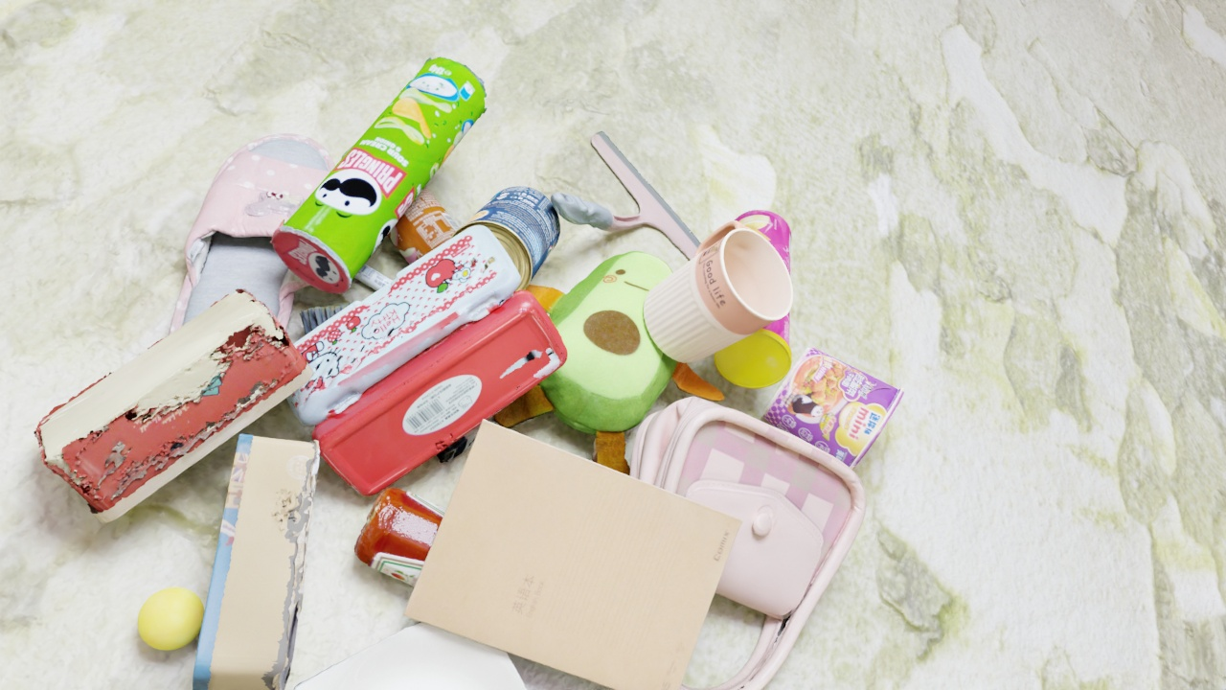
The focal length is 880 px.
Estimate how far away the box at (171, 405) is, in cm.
60.8
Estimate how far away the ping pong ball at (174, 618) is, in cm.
58.3
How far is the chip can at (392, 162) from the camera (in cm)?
75.6
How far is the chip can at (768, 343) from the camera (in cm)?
88.5
